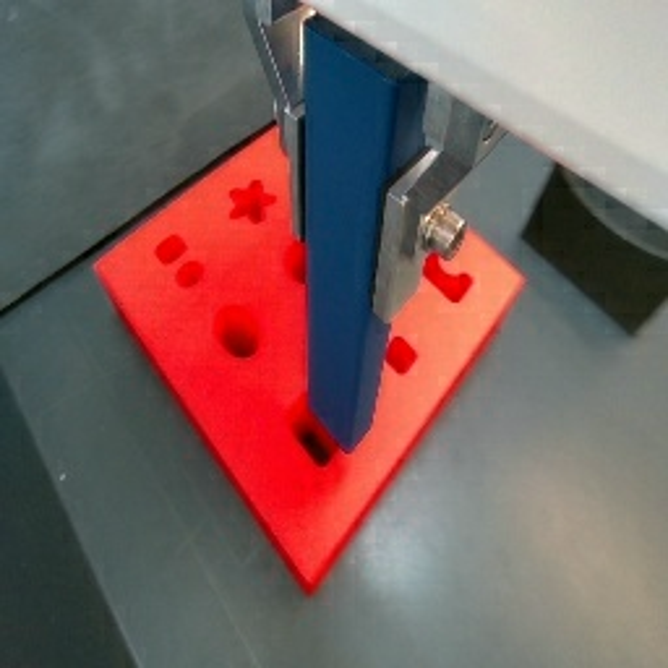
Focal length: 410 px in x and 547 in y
(1) From the camera's viewpoint, is pixel column 337, row 387 closer in than pixel column 452, row 478? (yes/no)
Solution: Yes
(2) Determine whether pixel column 131, row 528 or pixel column 648, row 197 is closer to the camera.
Solution: Pixel column 648, row 197
(3) In terms of distance from the camera, does pixel column 223, row 637 exceed pixel column 129, row 66? (yes/no)
Solution: No
(4) Pixel column 233, row 450 — depth?
Solution: About 24.4 cm
(5) Estimate how far pixel column 233, row 450 lies from pixel column 452, row 478 in the physical scene.
Solution: About 15.7 cm
